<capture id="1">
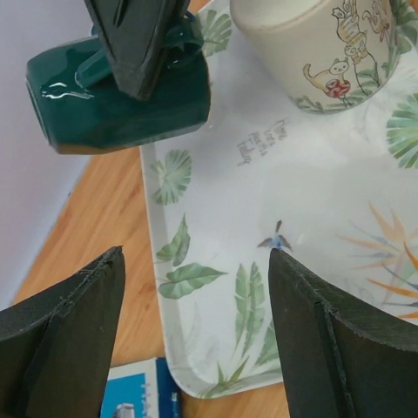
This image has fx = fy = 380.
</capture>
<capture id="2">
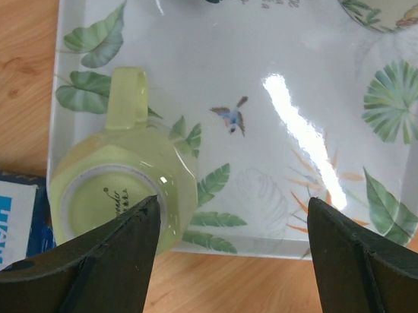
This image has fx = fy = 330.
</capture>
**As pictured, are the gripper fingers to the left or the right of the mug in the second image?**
Right

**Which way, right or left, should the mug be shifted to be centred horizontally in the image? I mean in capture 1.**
Left

